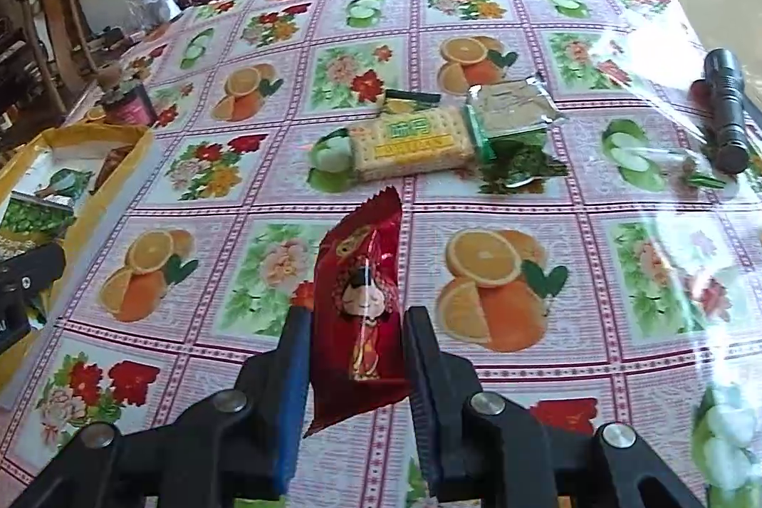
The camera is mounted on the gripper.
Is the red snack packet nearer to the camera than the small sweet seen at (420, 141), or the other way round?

the red snack packet

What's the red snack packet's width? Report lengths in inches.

approx. 1 in

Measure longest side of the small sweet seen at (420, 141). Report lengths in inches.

approx. 3 in

